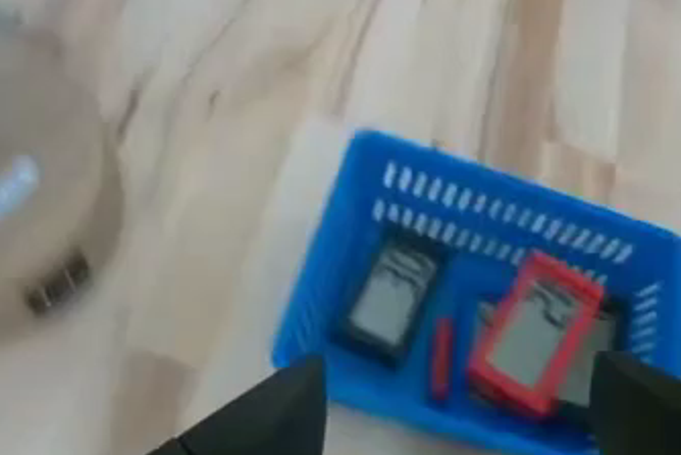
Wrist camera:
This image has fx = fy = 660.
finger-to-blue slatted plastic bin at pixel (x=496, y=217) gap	19.9 centimeters.
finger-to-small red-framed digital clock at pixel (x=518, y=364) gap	15.9 centimeters.
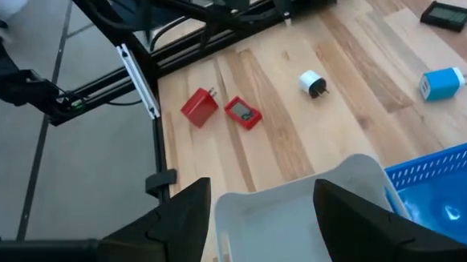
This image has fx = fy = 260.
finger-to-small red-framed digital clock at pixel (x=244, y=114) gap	34.7 centimeters.
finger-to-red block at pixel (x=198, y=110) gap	37.0 centimeters.
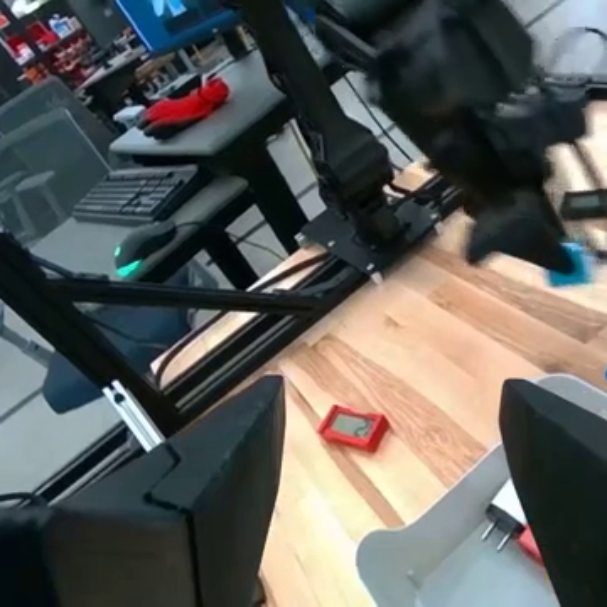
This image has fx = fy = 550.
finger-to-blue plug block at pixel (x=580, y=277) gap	38.7 centimeters.
